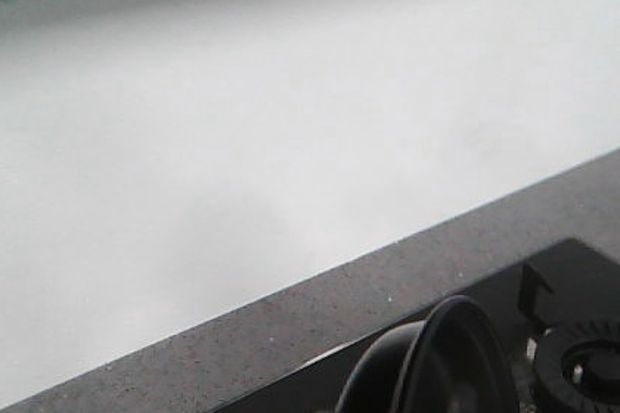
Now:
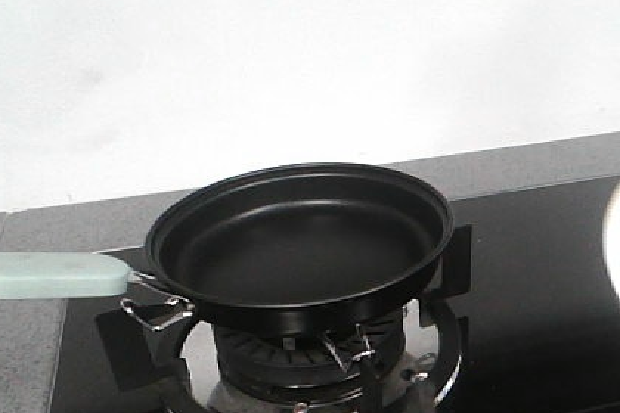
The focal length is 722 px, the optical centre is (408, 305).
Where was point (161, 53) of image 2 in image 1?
out of view
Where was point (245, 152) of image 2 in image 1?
out of view
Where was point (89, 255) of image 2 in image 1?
out of view
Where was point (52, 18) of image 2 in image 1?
out of view
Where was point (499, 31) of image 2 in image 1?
[177, 217]
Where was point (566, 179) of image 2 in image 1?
[288, 358]
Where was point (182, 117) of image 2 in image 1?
out of view
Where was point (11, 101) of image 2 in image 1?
out of view
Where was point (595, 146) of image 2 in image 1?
[313, 296]
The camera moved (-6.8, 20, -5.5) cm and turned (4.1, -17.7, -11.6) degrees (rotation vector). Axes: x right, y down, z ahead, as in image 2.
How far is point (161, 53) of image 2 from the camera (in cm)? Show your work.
Same point in image 1: out of view, so can't triangulate
Depth: about 57.5 cm
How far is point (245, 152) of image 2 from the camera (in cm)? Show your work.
Same point in image 1: out of view, so can't triangulate
Depth: about 63.9 cm
